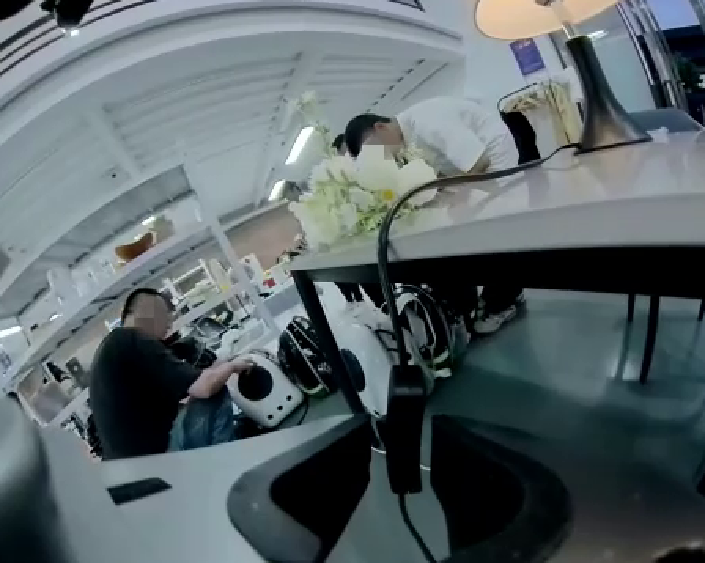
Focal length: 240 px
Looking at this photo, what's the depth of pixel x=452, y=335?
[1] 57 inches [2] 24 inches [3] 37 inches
[3]
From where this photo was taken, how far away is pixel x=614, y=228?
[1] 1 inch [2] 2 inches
[2]
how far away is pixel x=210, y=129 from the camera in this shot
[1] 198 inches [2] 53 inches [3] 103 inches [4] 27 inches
[3]
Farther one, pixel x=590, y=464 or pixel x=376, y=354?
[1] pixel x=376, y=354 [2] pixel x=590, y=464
[1]
